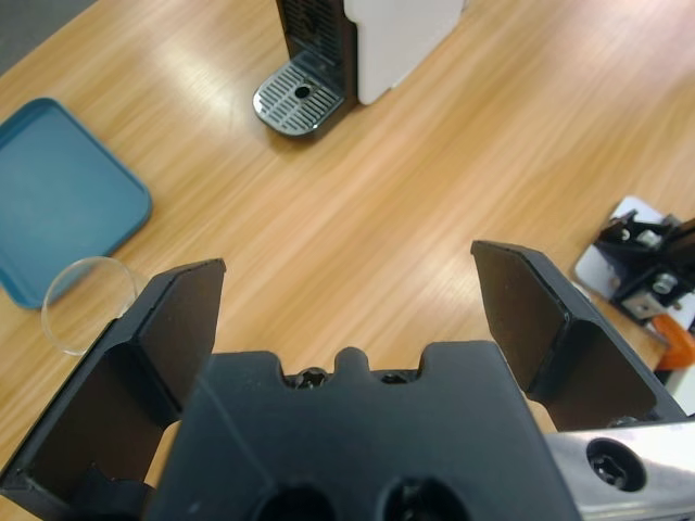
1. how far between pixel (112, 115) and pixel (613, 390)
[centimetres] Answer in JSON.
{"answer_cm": 50.4}
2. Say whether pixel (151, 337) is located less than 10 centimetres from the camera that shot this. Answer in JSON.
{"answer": true}
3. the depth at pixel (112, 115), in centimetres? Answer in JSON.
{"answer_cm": 37.2}
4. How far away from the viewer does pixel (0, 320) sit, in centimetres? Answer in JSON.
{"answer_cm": 31.1}
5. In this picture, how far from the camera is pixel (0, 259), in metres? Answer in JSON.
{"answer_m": 0.328}
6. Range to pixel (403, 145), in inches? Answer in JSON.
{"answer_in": 13.8}
